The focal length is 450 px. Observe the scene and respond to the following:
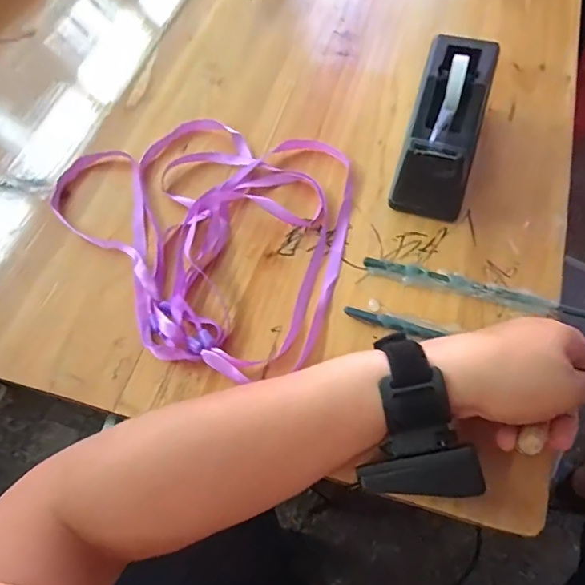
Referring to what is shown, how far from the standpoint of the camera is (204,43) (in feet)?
1.76

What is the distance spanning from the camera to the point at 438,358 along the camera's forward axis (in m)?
0.24

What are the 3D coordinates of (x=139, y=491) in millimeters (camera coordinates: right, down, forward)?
(-83, 110, 251)

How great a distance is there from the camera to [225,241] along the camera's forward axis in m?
0.39

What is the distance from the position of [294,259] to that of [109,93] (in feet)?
1.64

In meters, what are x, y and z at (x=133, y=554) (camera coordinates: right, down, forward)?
(-0.091, 0.152, 0.263)

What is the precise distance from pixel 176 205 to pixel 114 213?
0.179 ft

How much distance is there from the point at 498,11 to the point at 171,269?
1.553ft

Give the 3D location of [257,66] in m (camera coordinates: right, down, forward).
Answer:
(-0.037, -0.248, 0.504)

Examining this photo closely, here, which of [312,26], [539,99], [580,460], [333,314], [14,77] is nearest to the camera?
[333,314]

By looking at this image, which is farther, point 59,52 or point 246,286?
point 59,52

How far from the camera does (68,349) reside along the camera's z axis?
362 mm

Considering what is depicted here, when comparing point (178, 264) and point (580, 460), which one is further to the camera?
point (580, 460)

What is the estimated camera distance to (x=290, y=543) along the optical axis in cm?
92.8

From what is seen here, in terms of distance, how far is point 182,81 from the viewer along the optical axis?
517 mm

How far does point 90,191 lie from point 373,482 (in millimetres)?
369

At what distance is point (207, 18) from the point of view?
1.830ft

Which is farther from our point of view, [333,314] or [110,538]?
[333,314]

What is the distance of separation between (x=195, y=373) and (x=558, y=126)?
0.40 m

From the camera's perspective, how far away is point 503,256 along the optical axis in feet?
1.15

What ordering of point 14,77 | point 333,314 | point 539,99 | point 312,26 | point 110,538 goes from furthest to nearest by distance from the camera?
point 14,77, point 312,26, point 539,99, point 333,314, point 110,538

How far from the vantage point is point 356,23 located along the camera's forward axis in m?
0.52

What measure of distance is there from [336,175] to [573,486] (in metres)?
0.86
